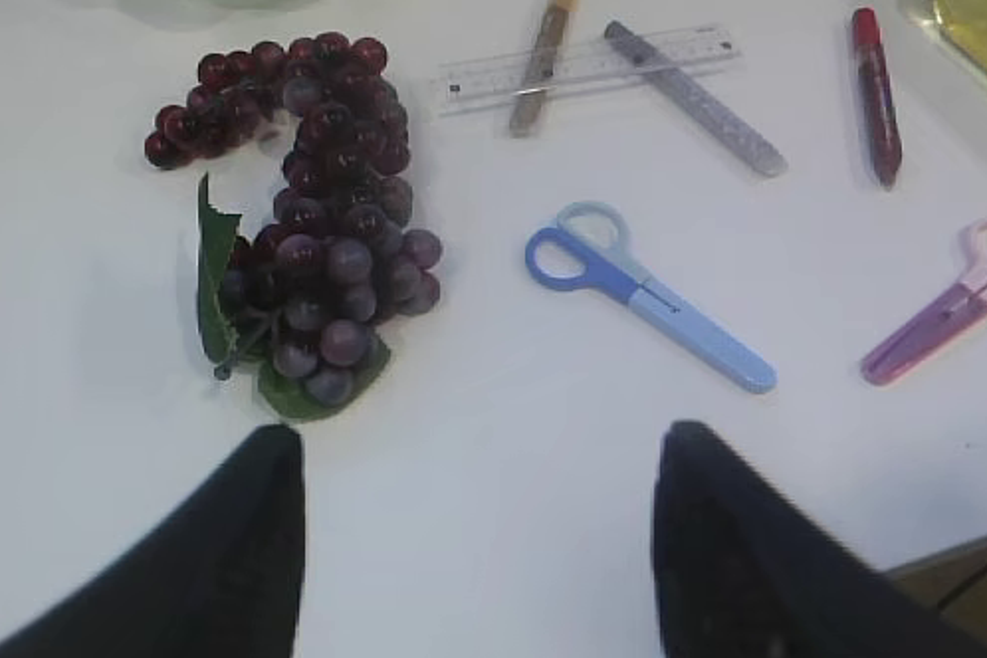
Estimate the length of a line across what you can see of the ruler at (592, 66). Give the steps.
Physical size ≈ 16.4 cm
Edge pixels: (439, 90), (735, 45)
Size in pixels = √((735 - 439)² + (90 - 45)²) = 299 px
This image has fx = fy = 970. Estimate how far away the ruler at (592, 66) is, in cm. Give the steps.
Depth = focal length × physical size / size in pixels = 970 × 16.4 / 299 = 53.2 cm
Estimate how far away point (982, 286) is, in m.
0.438
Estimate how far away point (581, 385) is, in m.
0.408
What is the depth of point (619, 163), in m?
0.490
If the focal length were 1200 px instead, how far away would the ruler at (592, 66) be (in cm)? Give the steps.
Depth = focal length × physical size / size in pixels = 1200 × 16.4 / 299 = 65.8 cm
